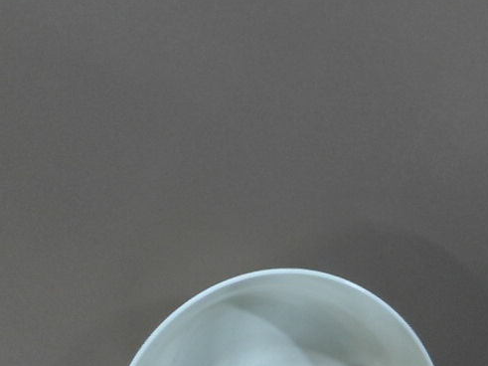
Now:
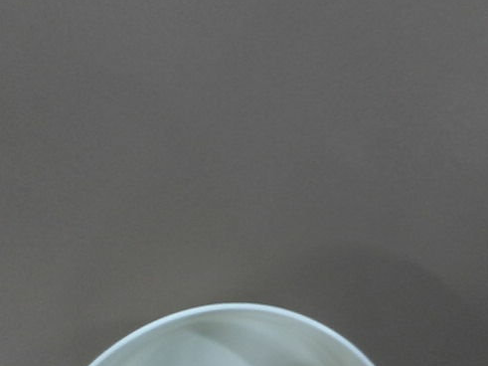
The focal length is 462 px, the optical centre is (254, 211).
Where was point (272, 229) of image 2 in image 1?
[297, 208]
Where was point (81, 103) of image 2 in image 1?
[115, 103]
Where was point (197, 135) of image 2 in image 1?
[223, 126]
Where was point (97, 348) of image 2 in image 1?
[144, 328]
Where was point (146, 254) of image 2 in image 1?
[184, 238]
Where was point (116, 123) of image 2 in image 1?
[149, 119]
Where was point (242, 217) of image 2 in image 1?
[269, 199]
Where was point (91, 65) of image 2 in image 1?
[122, 67]
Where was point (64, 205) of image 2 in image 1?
[105, 197]
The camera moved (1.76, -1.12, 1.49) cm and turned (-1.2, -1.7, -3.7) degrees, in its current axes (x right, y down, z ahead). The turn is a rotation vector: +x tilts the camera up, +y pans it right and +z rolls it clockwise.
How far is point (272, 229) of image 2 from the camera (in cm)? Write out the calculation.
In image 1: (297, 208)
Lens distortion: small
With the camera's turn undone = (297, 208) rotated by (1.2, 1.7, 3.7) degrees = (311, 202)
Disparity in x = 311 - 272 = 39 px
Pixels from centre = 311 - 254 = 57 px
Depth = (focal length * move right - pixels from centre * move ahead) / disparity = (462 * 1.76 - 57 * 1.49) / 39 = (813.12 - 84.93) / 39 = 728.19 / 39 = 18.7 cm
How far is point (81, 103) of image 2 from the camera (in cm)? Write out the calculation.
In image 1: (115, 103)
Lens distortion: small
With the camera's turn undone = (115, 103) rotated by (1.2, 1.7, 3.7) degrees = (137, 85)
Disparity in x = 137 - 81 = 56 px
Pixels from centre = 137 - 254 = -117 px
Depth = (focal length * move right - pixels from centre * move ahead) / disparity = (462 * 1.76 - (-117) * 1.49) / 56 = (813.12 - (-174.33)) / 56 = 987.45 / 56 = 17.6 cm
